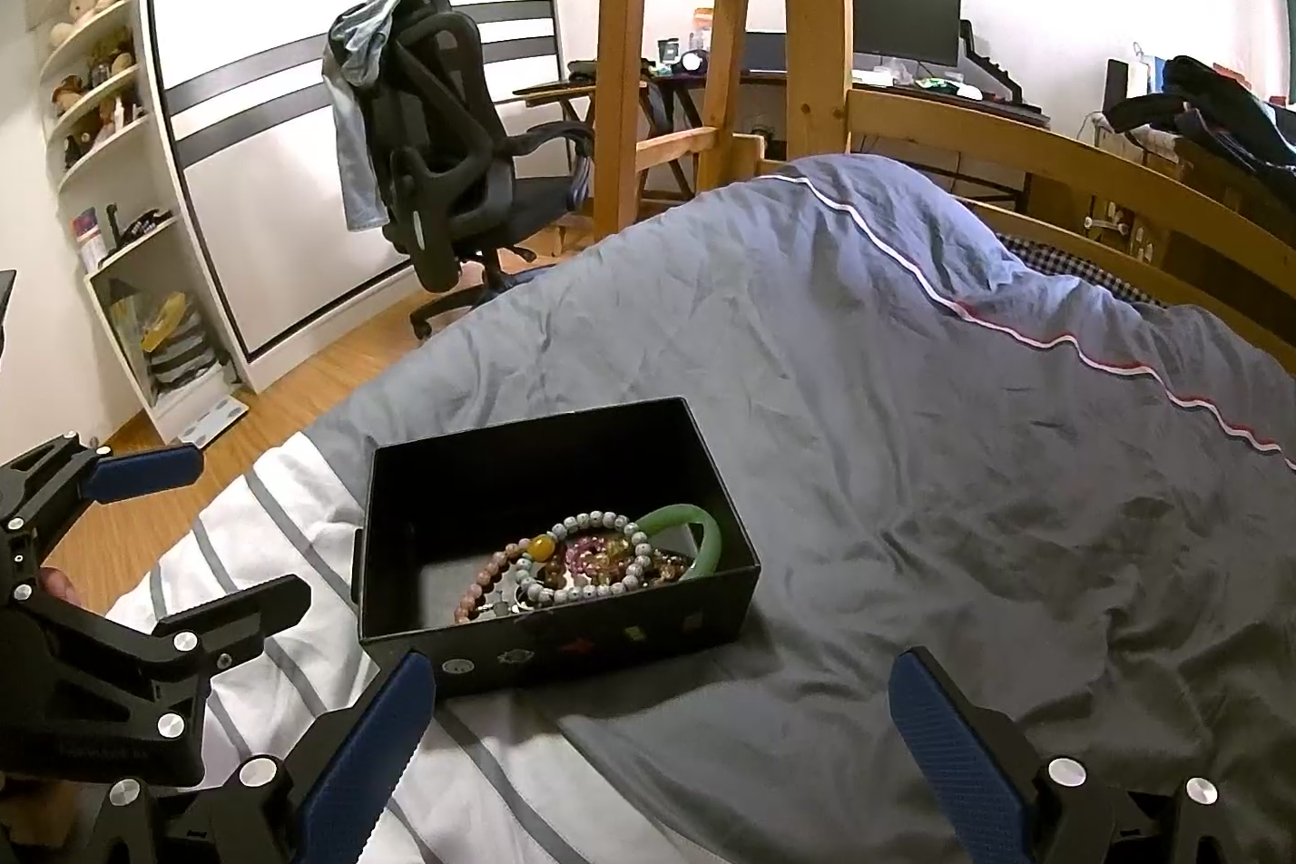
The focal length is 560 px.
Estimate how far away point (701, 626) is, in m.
0.26
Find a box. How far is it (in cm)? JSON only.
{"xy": [449, 497], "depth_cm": 30.5}
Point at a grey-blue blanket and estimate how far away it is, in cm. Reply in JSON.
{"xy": [1130, 579], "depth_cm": 25.1}
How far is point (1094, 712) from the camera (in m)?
0.21
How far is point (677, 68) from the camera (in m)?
1.39
